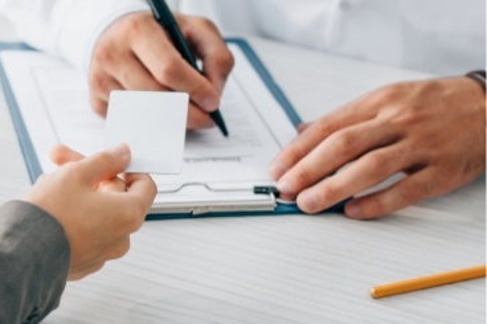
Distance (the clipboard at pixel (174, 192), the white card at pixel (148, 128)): 5.2 centimetres
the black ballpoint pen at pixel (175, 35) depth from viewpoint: 125.2 centimetres
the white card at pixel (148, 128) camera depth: 111.6 centimetres
